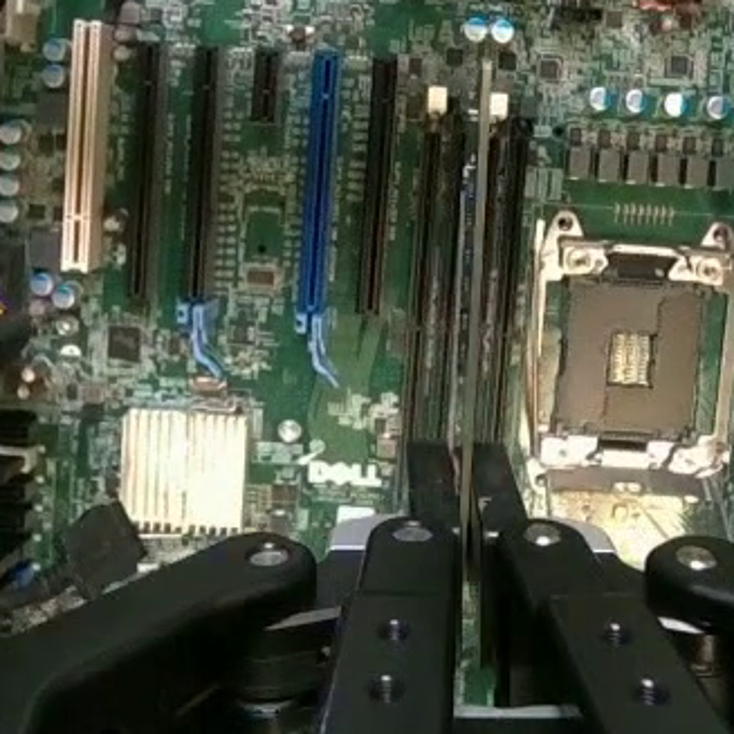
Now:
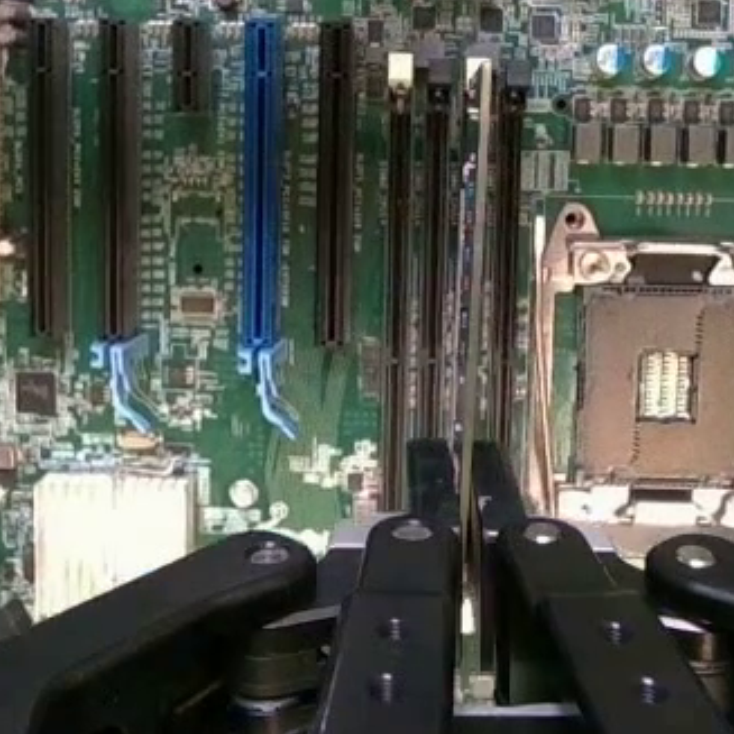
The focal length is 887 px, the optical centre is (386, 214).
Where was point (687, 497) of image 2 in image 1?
[644, 447]
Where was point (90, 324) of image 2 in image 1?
[173, 289]
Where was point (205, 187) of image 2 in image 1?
[272, 183]
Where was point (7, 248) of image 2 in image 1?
[114, 224]
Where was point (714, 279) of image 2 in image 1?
[673, 275]
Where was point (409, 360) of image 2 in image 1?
[429, 329]
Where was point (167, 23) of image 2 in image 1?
[248, 50]
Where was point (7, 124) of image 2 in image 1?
[113, 124]
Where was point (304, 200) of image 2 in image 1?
[351, 197]
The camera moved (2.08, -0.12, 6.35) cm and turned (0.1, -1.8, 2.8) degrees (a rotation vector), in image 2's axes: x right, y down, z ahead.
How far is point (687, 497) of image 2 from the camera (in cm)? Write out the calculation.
Same point in image 1: (644, 447)
Lens distortion: small
Corrected for the turn = (644, 447) rotated by (-0.1, 1.8, -2.8) degrees = (686, 437)
Disparity in y = 437 - 497 = -60 px
Pixels from centre = 437 - 214 = 223 px
Depth = (focal length * move down - pixels from centre * move ahead) / disparity = (887 * (-0.12) - 223 * 6.35) / (-60) = (-106.44 - 1416.05) / (-60) = -1522.49 / (-60) = 25.4 cm
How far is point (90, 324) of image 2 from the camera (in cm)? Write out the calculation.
Same point in image 1: (173, 289)
Lens distortion: small
Corrected for the turn = (173, 289) rotated by (-0.1, 1.8, -2.8) degrees = (206, 300)
Disparity in x = 206 - 90 = 116 px
Pixels from centre = 206 - 386 = -180 px
Depth = (focal length * move right - pixels from centre * move ahead) / disparity = (887 * 2.08 - (-180) * 6.35) / 116 = (1844.96 - (-1143)) / 116 = 2987.96 / 116 = 25.8 cm
